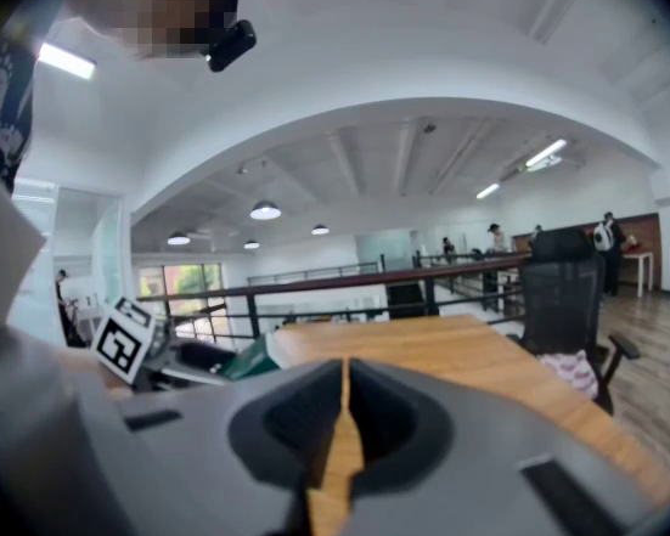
**Do you think the green packet near (249, 355) or the wooden table near (438, 344) is closer to the camera?**
the green packet

**For this image, determine the depth of the spot at pixel (478, 221). I need it in meters.**
4.99 meters

**quick check: the dark railing near (353, 282) or the spot at pixel (415, 147) closer to cam?**
the dark railing near (353, 282)

**What's the as-the-crow-flies distance from the spot at pixel (449, 214) to the green packet near (249, 355) (meters)?**
6.85 meters

**Estimate the camera's range to the spot at pixel (495, 156). I need it in meters.**
3.09 meters

